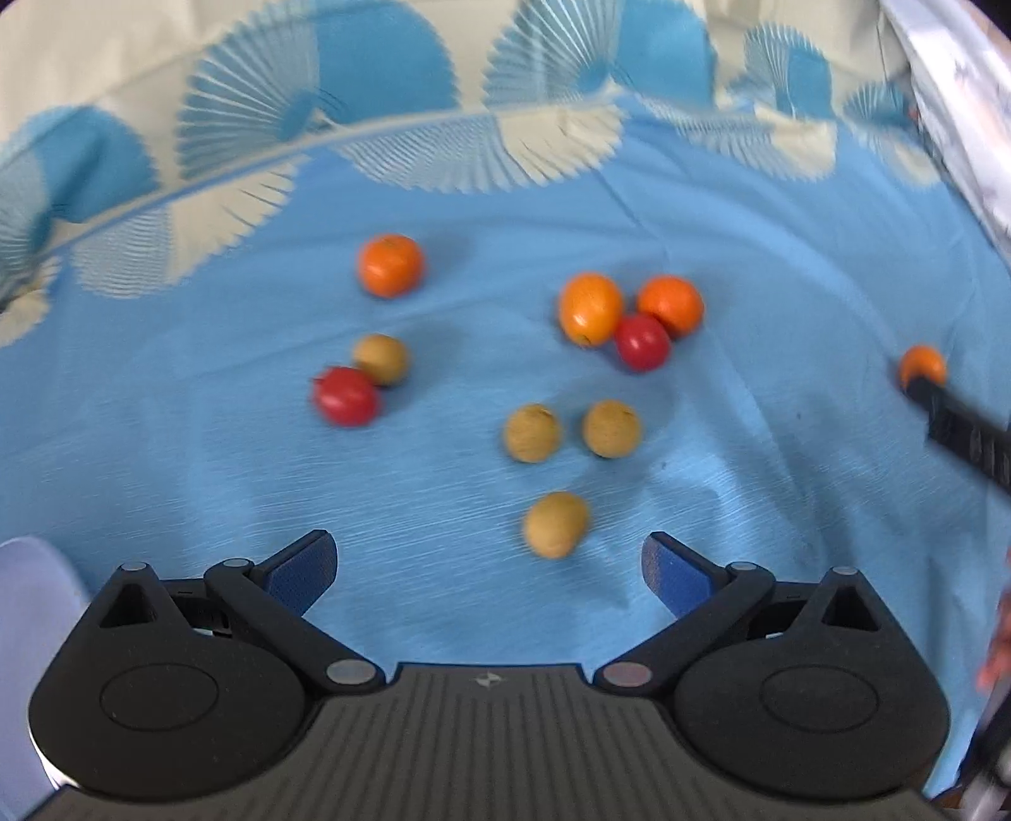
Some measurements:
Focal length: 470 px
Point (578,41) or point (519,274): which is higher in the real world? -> Point (578,41)
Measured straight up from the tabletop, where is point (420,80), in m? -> Approx. 0.043 metres
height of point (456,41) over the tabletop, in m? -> Approx. 0.076 metres
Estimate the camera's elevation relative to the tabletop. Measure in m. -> Approx. 0.194 metres
